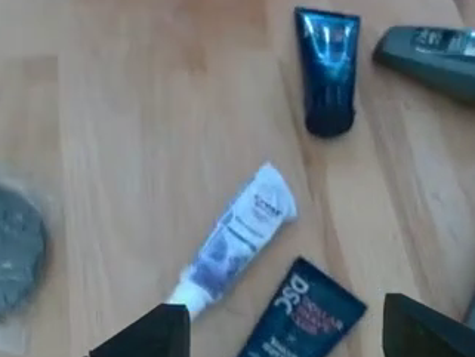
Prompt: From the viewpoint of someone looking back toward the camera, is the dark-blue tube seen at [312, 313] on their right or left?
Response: Left.

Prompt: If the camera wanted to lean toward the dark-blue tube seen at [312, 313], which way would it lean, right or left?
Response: Right.

